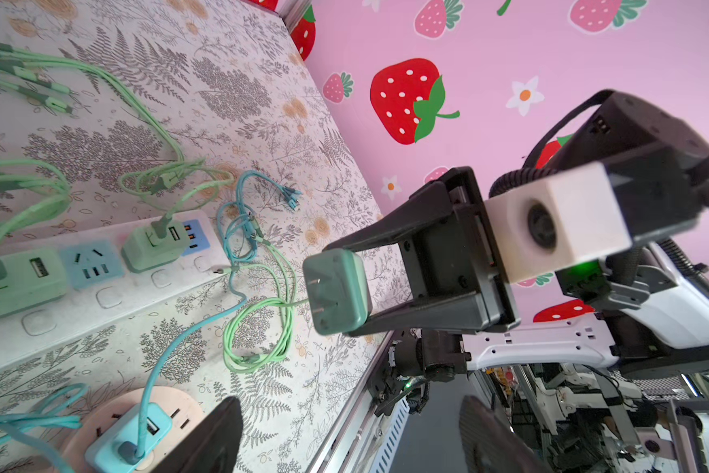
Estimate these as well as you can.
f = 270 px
(1) Cutting the photo along a vertical line between the white power strip and the sage-green cube charger plug, which half, right or left, would the white power strip end up in?
Solution: left
(2) Would at least one of these be false in the camera view: 'the white power strip is right of the gripper', 'the gripper is left of the white power strip'?
Solution: yes
